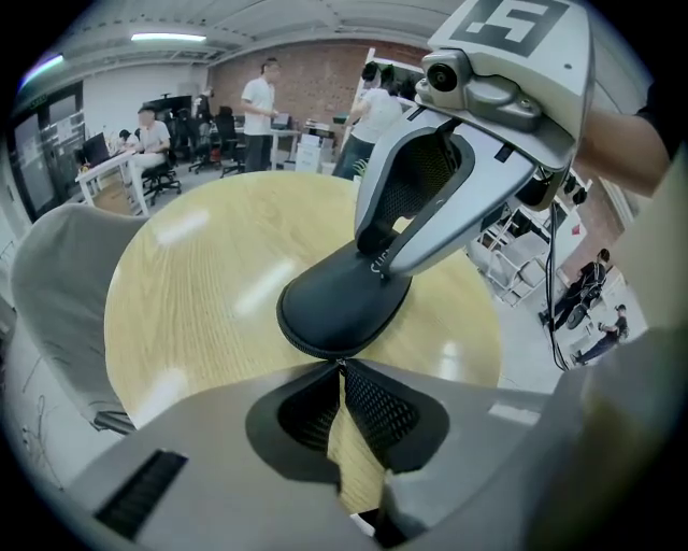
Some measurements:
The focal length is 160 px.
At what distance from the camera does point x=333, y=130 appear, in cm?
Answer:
Approx. 211.8 centimetres
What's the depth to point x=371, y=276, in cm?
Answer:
Approx. 9.9 centimetres
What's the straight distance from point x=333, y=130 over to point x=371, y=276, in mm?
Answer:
Approx. 3148 millimetres
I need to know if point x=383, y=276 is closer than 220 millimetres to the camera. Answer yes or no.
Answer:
Yes
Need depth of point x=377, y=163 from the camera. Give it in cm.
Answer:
Approx. 9.6 centimetres
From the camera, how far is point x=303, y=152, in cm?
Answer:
Approx. 205.9 centimetres
